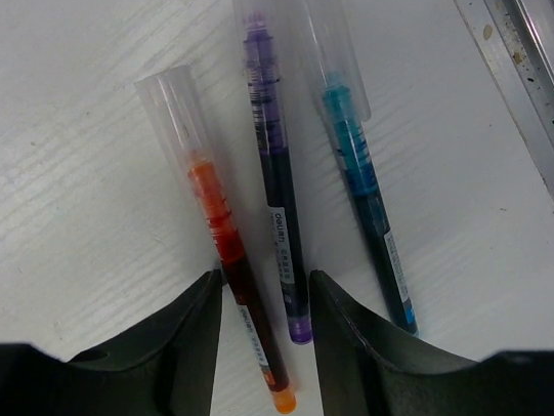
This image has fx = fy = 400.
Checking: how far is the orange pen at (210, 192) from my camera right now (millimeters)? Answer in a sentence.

I'd say 134 mm.

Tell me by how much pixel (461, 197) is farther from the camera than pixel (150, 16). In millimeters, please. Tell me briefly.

Just about 26 mm.

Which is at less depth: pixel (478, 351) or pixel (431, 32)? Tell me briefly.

Pixel (431, 32), it seems.

